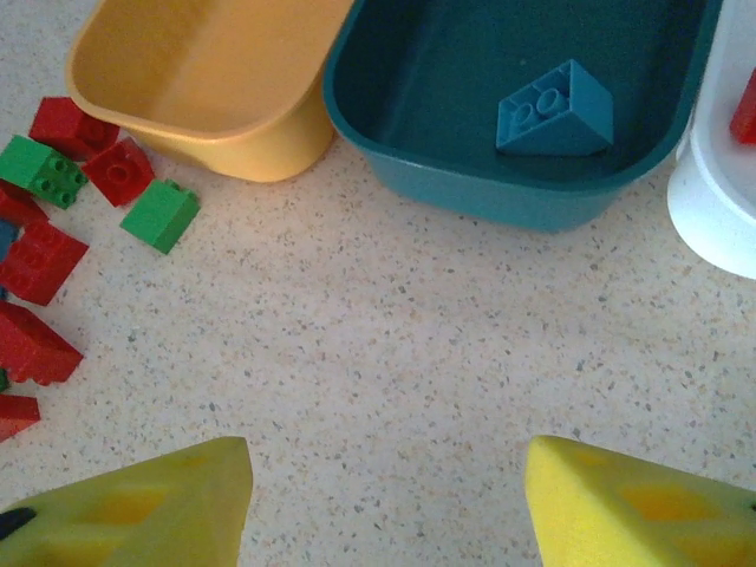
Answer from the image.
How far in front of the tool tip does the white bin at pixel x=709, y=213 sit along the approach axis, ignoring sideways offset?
11.8 cm

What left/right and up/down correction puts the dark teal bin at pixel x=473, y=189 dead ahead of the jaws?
Right by 4.0 cm and up by 2.0 cm

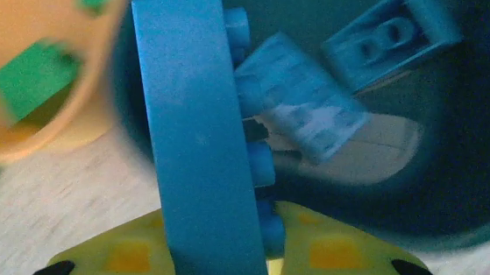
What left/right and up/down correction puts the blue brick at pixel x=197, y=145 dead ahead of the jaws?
Left by 0.7 cm and up by 3.2 cm

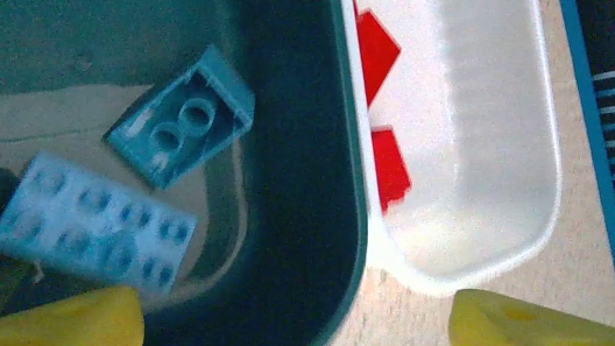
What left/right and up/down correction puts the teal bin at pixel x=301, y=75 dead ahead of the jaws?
Right by 0.2 cm and up by 1.2 cm

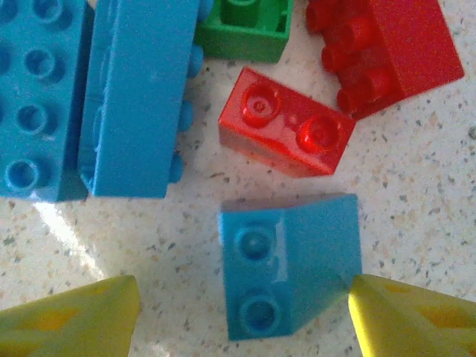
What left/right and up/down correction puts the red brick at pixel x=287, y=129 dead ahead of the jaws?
Right by 1.0 cm and up by 5.3 cm

